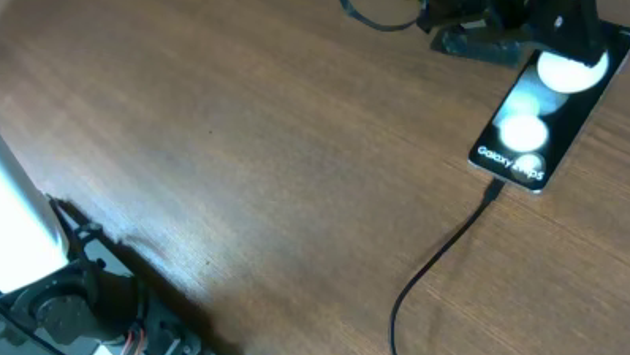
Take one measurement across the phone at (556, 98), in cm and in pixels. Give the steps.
True size ≈ 6.9 cm
Edges: (520, 75), (586, 118)
Size in the image = √((586 − 520)² + (118 − 75)²) = 79 px
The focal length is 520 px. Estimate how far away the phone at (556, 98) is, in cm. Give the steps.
Distance from the camera = focal length × true size / size in the image = 520 × 6.9 / 79 = 45.4 cm
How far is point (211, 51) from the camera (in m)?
0.60
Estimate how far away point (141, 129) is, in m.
0.60
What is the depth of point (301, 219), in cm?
49.1
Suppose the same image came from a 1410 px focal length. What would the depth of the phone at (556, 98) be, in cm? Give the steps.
Distance from the camera = focal length × true size / size in the image = 1410 × 6.9 / 79 = 123.2 cm
